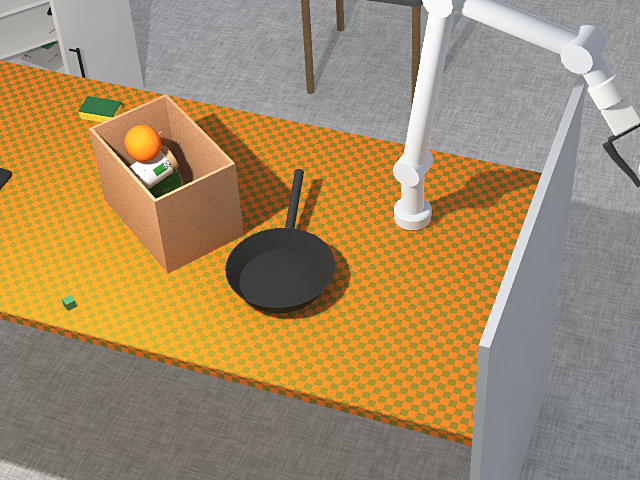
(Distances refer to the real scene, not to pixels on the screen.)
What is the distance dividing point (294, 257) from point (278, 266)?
0.144 feet

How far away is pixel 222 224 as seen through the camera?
113.34 inches

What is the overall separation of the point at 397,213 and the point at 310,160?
305mm

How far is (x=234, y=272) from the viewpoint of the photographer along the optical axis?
2.834 m

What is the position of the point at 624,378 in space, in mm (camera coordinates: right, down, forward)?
(851, 387, 3612)

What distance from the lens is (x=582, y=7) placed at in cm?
485.5

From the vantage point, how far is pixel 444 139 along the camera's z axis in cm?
435.9

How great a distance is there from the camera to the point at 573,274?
3.898 metres

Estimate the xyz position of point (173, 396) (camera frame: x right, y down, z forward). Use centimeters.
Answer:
(-41.2, 44.0, 363.6)

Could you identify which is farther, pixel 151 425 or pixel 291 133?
pixel 151 425

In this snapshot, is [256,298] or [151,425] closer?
[256,298]

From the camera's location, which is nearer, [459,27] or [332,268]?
[332,268]

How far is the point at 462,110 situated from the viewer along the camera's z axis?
4462 mm

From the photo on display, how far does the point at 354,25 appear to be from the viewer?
4.837 meters

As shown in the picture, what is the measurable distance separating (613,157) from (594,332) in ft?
4.337

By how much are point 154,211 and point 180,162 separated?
1.166ft

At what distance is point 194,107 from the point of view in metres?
3.276
